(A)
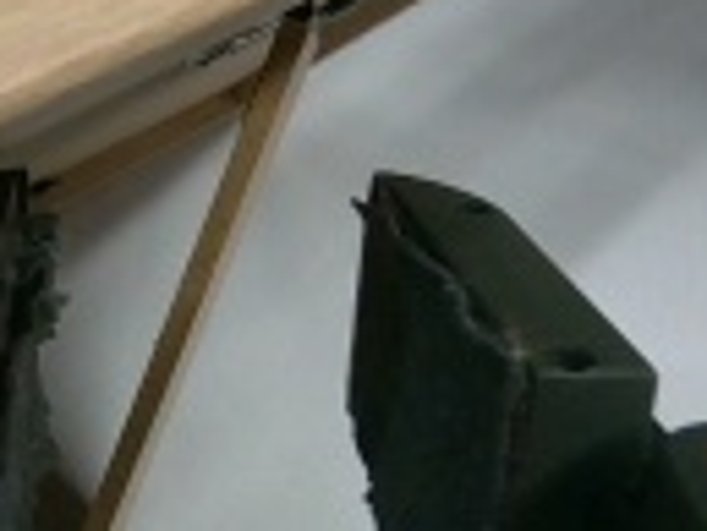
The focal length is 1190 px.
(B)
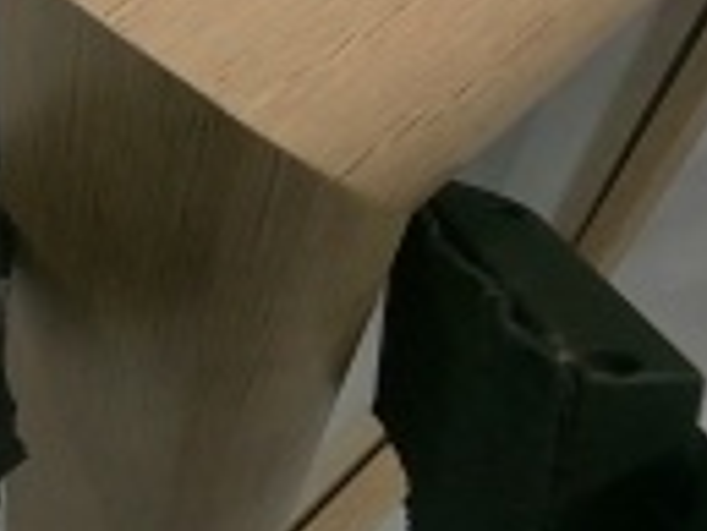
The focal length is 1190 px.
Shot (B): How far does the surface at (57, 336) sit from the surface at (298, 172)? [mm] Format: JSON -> {"answer_mm": 38}
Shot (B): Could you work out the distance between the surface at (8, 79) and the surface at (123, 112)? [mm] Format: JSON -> {"answer_mm": 13}
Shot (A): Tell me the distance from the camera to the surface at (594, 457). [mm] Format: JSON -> {"answer_mm": 72}
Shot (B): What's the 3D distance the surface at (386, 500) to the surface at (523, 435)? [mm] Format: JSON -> {"answer_mm": 117}
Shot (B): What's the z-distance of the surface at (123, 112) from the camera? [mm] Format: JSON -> {"answer_mm": 78}
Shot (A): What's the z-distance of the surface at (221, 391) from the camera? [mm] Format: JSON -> {"answer_mm": 176}
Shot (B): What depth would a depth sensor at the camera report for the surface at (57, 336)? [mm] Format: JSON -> {"answer_mm": 101}
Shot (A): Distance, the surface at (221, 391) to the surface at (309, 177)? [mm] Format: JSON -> {"answer_mm": 46}
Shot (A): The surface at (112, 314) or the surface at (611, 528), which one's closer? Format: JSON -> {"answer": "surface at (611, 528)"}
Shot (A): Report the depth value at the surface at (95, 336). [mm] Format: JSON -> {"answer_mm": 173}
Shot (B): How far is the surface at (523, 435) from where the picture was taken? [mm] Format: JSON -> {"answer_mm": 77}
